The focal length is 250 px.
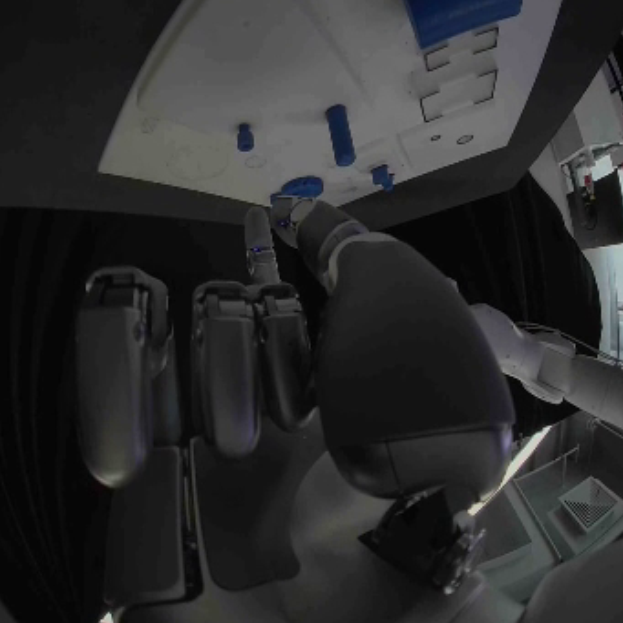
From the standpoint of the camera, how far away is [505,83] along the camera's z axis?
14.7 centimetres

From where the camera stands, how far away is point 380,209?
0.550 metres

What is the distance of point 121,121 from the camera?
12.7 centimetres

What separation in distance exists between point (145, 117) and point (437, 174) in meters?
0.441

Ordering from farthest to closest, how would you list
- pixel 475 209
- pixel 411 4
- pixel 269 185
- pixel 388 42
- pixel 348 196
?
pixel 475 209, pixel 348 196, pixel 269 185, pixel 388 42, pixel 411 4

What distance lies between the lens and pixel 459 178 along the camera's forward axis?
0.418m

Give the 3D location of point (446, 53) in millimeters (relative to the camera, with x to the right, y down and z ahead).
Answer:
(93, -136, 113)

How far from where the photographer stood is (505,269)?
3.846 ft

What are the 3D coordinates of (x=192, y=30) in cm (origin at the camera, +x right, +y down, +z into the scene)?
(-5.8, -10.4, 7.6)

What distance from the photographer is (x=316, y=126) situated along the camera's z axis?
0.182 m

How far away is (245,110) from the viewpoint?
14.3 cm

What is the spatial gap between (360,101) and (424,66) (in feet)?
0.177

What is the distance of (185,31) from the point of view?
0.076m

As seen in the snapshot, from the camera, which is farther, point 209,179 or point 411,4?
point 209,179

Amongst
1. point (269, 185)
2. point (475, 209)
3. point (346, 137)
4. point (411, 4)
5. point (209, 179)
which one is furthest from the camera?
point (475, 209)

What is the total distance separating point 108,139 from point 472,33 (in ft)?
0.912

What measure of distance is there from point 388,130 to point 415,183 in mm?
229

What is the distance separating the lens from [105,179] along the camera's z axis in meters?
0.185

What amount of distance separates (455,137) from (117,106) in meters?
0.350

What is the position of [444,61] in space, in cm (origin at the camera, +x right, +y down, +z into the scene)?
(9.5, -13.6, 11.8)

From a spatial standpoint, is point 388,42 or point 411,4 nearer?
point 411,4

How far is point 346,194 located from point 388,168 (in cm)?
10.2

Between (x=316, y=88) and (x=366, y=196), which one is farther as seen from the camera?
(x=366, y=196)
